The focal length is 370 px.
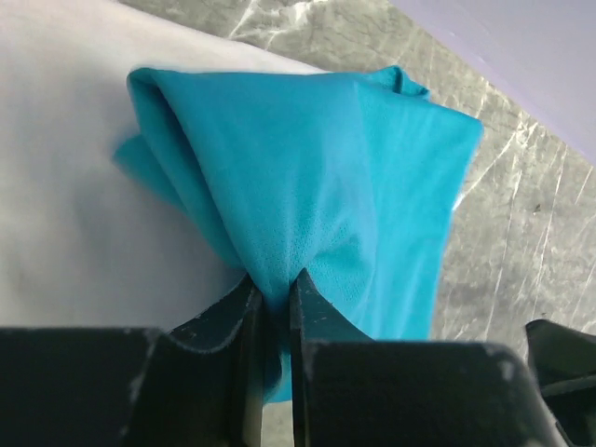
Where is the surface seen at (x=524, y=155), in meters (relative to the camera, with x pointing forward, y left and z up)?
(0.396, -0.250, 0.077)

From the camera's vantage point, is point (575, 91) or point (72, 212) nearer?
point (72, 212)

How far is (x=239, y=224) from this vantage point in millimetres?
116

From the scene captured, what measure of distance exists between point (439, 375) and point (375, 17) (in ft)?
0.92

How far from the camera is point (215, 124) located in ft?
0.43

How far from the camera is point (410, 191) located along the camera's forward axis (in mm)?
250

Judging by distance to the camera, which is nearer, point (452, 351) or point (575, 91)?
point (452, 351)

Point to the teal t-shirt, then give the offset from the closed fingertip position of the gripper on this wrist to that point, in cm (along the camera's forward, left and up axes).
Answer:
[317, 158], offset (0.2, -1.4, 4.5)

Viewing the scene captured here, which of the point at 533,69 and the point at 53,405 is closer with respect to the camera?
the point at 53,405

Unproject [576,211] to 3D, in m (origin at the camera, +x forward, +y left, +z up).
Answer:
(0.496, -0.386, 0.019)

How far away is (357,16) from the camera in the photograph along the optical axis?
24.8 centimetres

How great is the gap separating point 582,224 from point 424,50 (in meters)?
0.41

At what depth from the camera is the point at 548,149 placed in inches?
16.65

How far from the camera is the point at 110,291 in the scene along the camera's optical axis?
0.18 m

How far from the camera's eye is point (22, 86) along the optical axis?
153mm

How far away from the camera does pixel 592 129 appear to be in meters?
0.39

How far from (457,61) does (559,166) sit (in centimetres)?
23.8

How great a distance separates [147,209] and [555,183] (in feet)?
1.57
